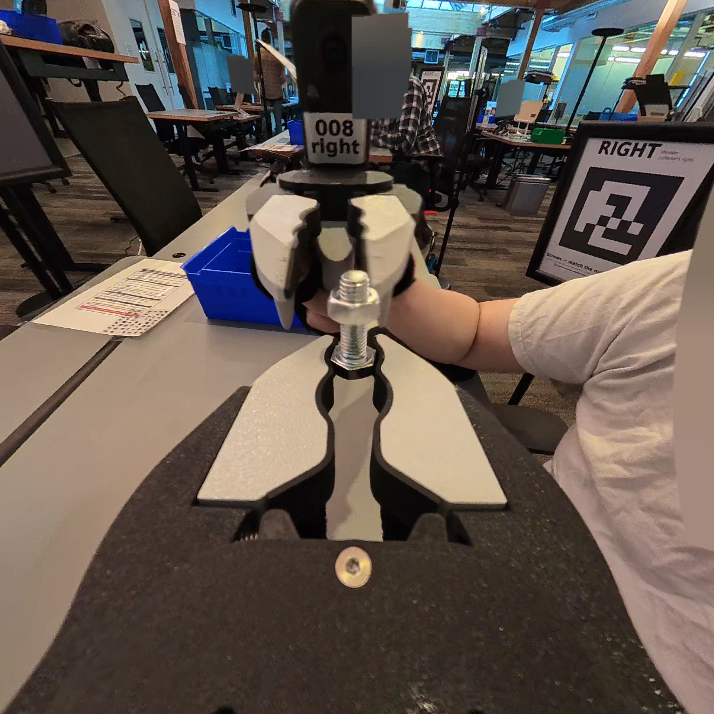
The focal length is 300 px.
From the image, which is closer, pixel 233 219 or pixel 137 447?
pixel 137 447

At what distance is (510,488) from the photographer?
0.07 metres

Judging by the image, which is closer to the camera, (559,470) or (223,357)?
(559,470)

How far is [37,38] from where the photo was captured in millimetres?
1546

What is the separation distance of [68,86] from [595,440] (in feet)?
23.05

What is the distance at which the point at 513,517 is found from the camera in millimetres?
61

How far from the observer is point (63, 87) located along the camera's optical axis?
13.799 feet

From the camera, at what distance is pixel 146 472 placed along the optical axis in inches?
12.87

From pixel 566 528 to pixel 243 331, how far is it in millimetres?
536

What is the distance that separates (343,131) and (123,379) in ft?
1.43

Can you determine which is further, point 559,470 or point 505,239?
point 505,239

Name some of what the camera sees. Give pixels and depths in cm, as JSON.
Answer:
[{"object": "framed marker sign", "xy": [626, 205], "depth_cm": 55.2}, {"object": "printed sheet", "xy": [127, 297], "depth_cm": 58.5}, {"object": "silver nut", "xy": [353, 308], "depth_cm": 9.6}, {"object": "grey table", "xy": [116, 386], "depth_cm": 41.5}, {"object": "blue bin", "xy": [231, 286], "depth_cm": 49.2}, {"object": "silver bolt", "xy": [352, 340], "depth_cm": 10.6}]

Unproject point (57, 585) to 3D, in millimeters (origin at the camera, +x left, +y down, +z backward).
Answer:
(249, 190, -249)

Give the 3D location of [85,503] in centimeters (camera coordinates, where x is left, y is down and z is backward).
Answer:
(27.0, 14.6, -29.8)

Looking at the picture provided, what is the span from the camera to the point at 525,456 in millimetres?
74

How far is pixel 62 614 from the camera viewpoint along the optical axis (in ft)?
0.78

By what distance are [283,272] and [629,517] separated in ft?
1.10

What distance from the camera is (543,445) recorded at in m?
0.51
